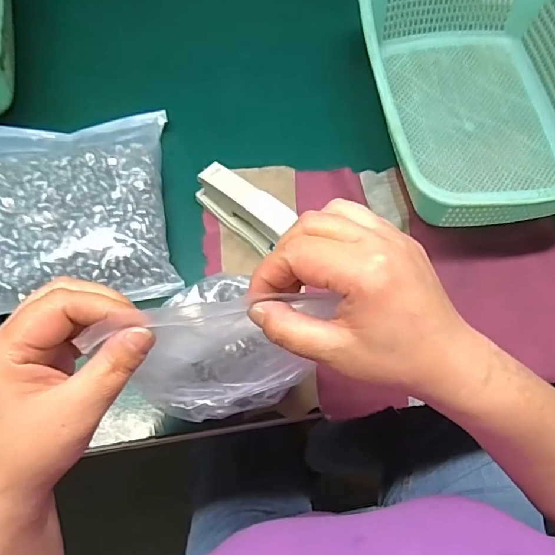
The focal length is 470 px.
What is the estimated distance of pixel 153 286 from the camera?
421 millimetres

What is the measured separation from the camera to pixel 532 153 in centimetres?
50.4

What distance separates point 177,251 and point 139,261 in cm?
4.4

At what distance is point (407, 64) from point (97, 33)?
0.35 m

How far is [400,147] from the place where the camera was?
0.41 metres

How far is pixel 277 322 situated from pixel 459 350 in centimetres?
9.2

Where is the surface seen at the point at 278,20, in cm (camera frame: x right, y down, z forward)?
(0.6, -30.5, 63.4)

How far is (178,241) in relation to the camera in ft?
1.48

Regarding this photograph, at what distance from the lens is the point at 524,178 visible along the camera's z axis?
0.49 m

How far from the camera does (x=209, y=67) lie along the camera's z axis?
0.59 meters

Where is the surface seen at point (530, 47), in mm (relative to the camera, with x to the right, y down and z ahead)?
(283, -249, 547)

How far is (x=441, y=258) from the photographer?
44.4cm

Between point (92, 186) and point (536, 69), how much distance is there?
0.48 meters

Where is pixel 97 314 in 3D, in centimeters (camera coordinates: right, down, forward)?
(-8.7, 2.0, 23.6)

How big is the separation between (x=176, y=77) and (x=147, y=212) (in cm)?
21.4

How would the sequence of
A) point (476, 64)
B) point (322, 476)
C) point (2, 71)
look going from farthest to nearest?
1. point (322, 476)
2. point (476, 64)
3. point (2, 71)

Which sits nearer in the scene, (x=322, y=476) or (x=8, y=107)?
(x=8, y=107)

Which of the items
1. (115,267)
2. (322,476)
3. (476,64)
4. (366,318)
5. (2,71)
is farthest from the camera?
(322,476)

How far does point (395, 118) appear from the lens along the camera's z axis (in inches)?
16.69

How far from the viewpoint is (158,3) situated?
640 millimetres

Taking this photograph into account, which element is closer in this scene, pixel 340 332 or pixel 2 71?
pixel 340 332

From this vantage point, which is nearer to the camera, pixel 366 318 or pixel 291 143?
pixel 366 318

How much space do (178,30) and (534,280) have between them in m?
0.50
